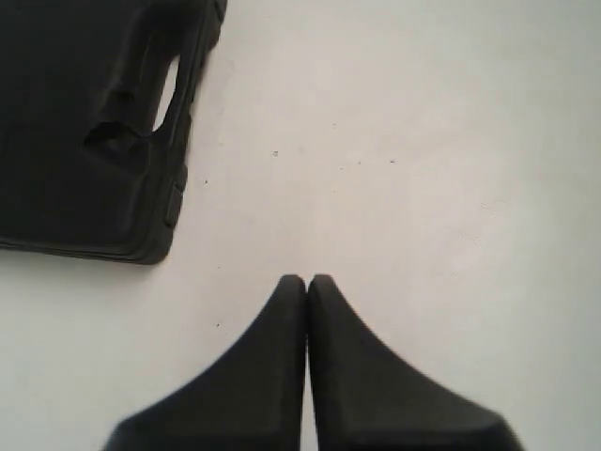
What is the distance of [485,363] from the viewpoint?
281mm

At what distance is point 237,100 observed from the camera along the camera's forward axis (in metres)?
0.37

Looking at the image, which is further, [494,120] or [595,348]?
[494,120]

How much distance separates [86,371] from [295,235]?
168mm

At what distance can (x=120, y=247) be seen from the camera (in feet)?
0.96

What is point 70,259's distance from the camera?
1.140 ft

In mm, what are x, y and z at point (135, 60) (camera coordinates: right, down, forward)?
(-121, -108, 344)

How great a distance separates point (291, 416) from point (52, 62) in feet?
1.19

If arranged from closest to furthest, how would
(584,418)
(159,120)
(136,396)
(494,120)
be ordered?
(584,418)
(136,396)
(494,120)
(159,120)

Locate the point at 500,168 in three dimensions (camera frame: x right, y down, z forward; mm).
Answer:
(138, -26, 320)

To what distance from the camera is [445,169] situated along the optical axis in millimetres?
326

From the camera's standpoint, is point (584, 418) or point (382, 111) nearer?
point (584, 418)

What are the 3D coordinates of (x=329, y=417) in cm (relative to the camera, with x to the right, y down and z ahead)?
(0.4, 2.8, 6.3)

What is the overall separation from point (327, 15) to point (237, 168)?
0.502ft

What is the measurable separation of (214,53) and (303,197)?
156mm

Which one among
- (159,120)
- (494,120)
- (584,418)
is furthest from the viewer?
(159,120)

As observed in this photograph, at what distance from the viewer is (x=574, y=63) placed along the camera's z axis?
33.9cm

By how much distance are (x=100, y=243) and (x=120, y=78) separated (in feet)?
0.40

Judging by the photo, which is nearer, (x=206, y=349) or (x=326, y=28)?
(x=206, y=349)

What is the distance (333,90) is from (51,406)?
0.30m

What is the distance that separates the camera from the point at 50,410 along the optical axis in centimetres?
31.1

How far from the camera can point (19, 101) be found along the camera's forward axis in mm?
336

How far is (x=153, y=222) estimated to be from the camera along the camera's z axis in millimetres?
307
